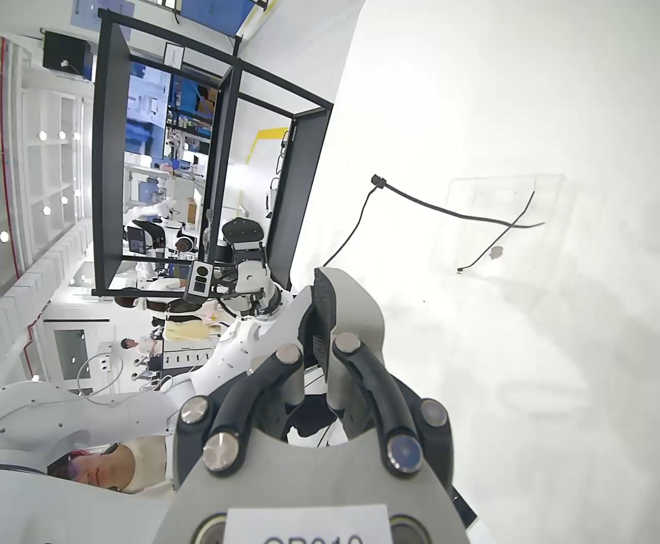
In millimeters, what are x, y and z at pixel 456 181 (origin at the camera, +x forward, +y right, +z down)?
(287, 159, -98)

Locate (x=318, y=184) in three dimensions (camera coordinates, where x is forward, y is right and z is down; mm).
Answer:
(545, -9, -173)

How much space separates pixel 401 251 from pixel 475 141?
158 millimetres

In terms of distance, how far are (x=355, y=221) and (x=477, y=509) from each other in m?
0.401

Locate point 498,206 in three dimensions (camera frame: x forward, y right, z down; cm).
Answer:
(24.7, 18.3, -5.8)

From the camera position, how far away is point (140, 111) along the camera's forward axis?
8.915 feet

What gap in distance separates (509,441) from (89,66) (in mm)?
3962

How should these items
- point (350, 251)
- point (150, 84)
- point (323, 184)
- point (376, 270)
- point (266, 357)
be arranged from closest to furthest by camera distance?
point (266, 357)
point (376, 270)
point (350, 251)
point (323, 184)
point (150, 84)

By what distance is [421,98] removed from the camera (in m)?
0.336

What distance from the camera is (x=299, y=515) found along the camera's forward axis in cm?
4.4

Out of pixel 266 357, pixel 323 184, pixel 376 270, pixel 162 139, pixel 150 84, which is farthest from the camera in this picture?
pixel 162 139

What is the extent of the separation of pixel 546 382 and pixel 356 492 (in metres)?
0.251

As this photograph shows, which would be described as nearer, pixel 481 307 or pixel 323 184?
pixel 481 307

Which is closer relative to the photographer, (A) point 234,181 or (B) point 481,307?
(B) point 481,307

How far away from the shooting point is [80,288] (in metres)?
3.411

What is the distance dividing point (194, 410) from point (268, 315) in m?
0.387

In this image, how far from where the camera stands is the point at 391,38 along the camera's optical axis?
38.9 centimetres

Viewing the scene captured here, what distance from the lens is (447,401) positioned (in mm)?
276

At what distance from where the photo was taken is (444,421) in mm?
64

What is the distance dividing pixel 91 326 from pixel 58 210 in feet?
5.736

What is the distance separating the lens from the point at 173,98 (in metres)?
2.627

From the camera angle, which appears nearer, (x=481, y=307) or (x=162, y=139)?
(x=481, y=307)

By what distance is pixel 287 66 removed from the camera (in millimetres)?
1976
